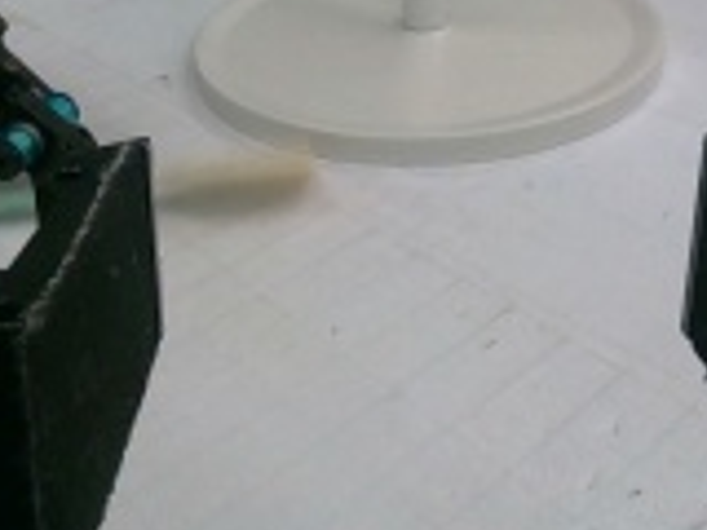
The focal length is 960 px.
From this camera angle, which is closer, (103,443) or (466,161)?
(103,443)

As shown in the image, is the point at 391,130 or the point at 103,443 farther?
the point at 391,130

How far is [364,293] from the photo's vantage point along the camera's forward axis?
29.4 cm

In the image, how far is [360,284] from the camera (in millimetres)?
297

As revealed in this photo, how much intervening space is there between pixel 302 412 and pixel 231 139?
15.4cm

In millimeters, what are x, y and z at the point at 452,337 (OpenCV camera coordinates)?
(28, 20, 275)

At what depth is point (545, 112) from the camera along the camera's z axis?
35.2 centimetres

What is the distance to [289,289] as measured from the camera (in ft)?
0.98

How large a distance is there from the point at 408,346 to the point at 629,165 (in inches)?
4.85

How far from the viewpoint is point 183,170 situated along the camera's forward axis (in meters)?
0.36

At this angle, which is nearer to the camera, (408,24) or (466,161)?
(466,161)

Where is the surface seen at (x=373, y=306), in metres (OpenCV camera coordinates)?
(0.006, 0.012, 0.289)

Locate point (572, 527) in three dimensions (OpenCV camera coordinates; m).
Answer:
(0.049, 0.059, 0.224)

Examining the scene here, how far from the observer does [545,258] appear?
302 millimetres

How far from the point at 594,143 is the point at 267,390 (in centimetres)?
16.6

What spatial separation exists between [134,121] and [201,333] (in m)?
0.14

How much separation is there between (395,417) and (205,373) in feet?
0.18

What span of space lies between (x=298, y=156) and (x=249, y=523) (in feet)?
0.54

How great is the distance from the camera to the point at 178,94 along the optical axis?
411 millimetres

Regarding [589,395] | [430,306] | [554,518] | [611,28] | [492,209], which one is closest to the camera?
[554,518]

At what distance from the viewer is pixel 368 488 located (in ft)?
0.77

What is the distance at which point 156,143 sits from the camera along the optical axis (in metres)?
0.38

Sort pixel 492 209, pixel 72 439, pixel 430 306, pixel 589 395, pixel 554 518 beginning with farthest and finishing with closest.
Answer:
pixel 492 209, pixel 430 306, pixel 589 395, pixel 554 518, pixel 72 439
